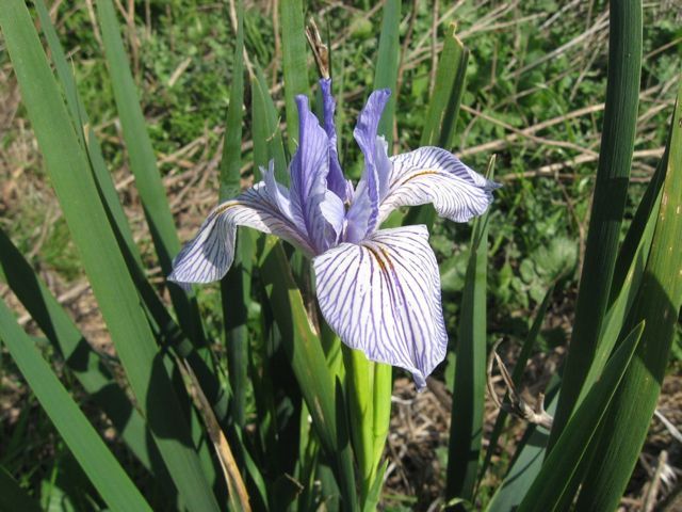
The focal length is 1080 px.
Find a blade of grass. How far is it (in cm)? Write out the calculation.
Location: (471, 369)
Opposite edges: (458, 507), (493, 158)
Span in the image = sqrt((493 - 458)^2 + (507 - 158)^2) = 351 px
Actual span: about 13.0 cm
Depth = focal length * actual span / span in the image = 1080 * 13.0 / 351 = 40.0 cm
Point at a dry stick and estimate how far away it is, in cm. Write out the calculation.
Location: (561, 118)
Opposite edges: (460, 153), (671, 99)
Span in the image = sqrt((671 - 460)^2 + (153 - 99)^2) = 218 px
Actual span: about 13.6 cm
Depth = focal length * actual span / span in the image = 1080 * 13.6 / 218 = 67.4 cm
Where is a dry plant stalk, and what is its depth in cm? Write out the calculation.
Location: (515, 396)
Opposite edges: (488, 357), (548, 429)
Span in the image = sqrt((548 - 488)^2 + (429 - 357)^2) = 94 px
Actual span: about 3.2 cm
Depth = focal length * actual span / span in the image = 1080 * 3.2 / 94 = 36.8 cm
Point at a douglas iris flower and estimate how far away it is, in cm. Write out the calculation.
Location: (352, 236)
Opposite edges: (256, 185), (438, 284)
Span in the image = sqrt((438 - 256)^2 + (284 - 185)^2) = 207 px
Actual span: about 6.4 cm
Depth = focal length * actual span / span in the image = 1080 * 6.4 / 207 = 33.4 cm
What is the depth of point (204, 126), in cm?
77.7
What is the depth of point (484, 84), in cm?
73.0
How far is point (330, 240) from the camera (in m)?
0.339
